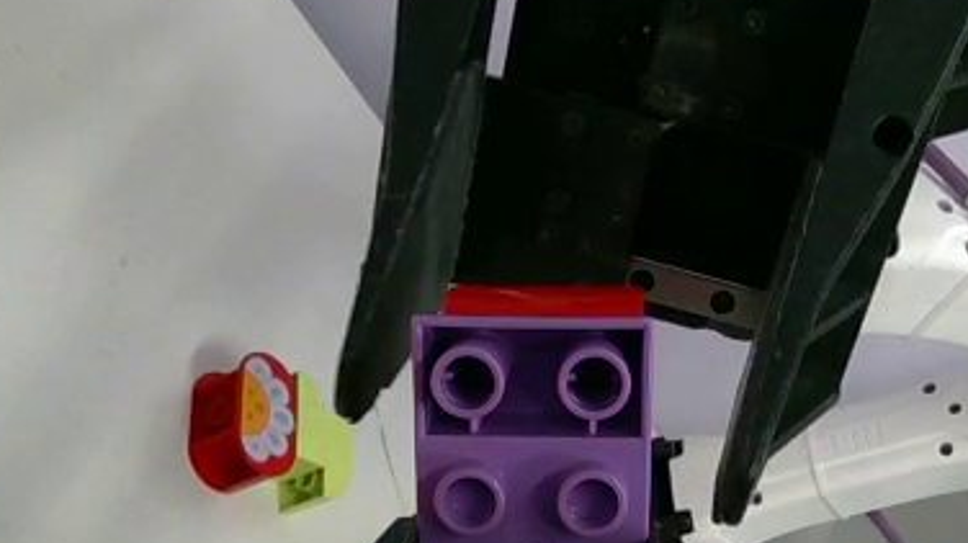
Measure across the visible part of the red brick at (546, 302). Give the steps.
Real size: about 2.7 cm
Opposite edges: (444, 302), (642, 302)
Size in pixels = 642 - 444 = 198 px
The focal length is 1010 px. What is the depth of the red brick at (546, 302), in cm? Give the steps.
Depth = focal length * real size / size in pixels = 1010 * 2.7 / 198 = 13.8 cm
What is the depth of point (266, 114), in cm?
60.3
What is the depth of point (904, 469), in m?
0.52
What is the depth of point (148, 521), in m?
0.44
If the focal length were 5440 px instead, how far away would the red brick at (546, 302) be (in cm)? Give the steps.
Depth = focal length * real size / size in pixels = 5440 * 2.7 / 198 = 74.2 cm
